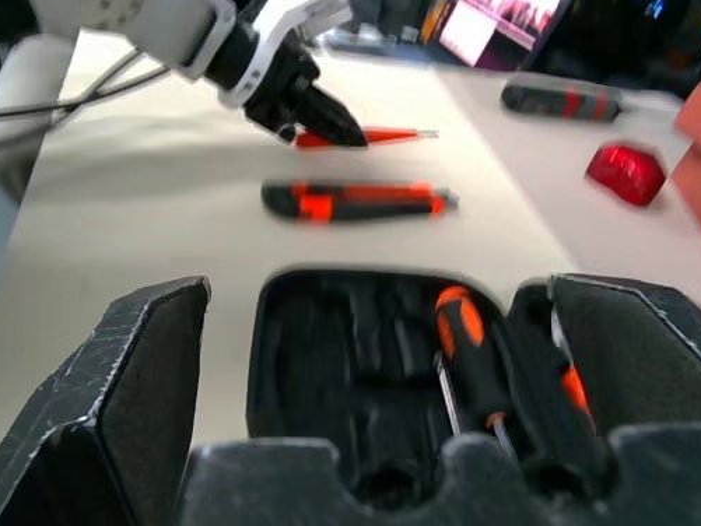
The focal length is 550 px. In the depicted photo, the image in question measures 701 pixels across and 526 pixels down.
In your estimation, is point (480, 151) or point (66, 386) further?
point (480, 151)

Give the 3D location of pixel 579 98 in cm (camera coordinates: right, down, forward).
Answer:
(25.5, -18.3, 62.2)

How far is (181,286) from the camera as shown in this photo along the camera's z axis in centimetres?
9.1

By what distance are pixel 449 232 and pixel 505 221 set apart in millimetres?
56

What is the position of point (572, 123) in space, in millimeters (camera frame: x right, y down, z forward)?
(254, -159, 637)

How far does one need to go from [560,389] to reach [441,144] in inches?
11.69

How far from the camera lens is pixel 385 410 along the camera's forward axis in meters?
0.250

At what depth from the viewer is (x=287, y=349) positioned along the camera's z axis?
0.879 feet

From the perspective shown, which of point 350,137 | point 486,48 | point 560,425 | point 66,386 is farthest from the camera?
point 486,48

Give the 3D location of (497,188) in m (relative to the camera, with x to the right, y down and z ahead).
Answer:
(0.124, -0.063, 0.471)

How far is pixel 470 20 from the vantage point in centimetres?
101.5

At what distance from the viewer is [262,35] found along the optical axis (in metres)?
0.362

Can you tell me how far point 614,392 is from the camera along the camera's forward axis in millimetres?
81

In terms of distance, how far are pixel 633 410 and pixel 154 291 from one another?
0.234 ft

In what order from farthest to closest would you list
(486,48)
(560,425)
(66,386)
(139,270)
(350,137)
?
(486,48) > (350,137) > (139,270) > (560,425) > (66,386)

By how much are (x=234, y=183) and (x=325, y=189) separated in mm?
65

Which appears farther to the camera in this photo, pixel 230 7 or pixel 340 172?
pixel 340 172

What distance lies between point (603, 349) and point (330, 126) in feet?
1.171

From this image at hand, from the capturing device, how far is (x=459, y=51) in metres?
1.036

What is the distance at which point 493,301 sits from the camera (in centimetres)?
31.0

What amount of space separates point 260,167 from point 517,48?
664 millimetres

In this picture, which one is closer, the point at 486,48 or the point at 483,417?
the point at 483,417

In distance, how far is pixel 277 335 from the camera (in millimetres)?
270
